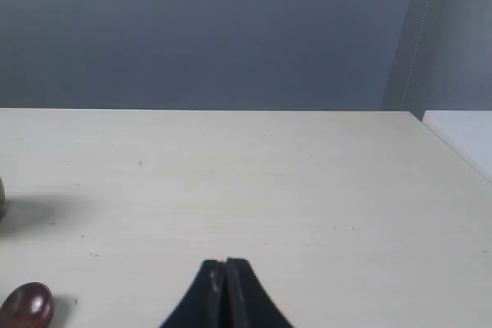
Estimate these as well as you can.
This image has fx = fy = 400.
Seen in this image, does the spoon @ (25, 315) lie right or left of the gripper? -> left
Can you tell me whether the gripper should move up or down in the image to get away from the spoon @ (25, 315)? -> up
